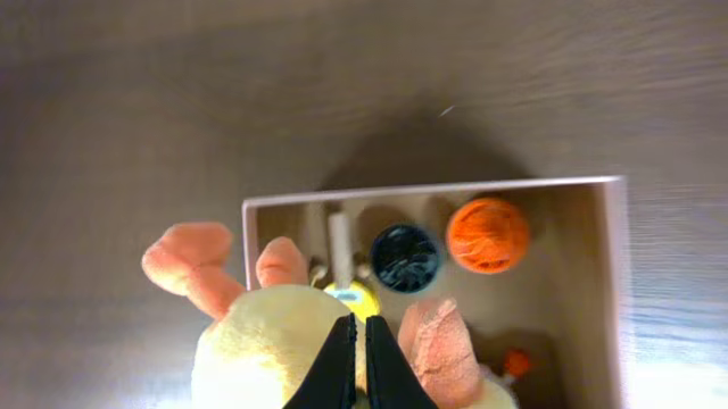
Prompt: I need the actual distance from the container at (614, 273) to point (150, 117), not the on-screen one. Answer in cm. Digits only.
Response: 40

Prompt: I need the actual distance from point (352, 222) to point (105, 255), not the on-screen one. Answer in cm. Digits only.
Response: 24

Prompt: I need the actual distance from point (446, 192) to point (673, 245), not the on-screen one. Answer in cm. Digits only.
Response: 16

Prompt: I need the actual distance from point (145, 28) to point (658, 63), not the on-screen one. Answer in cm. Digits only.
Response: 41

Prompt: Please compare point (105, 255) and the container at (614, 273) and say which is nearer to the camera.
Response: container at (614, 273)

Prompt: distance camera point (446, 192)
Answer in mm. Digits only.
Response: 278

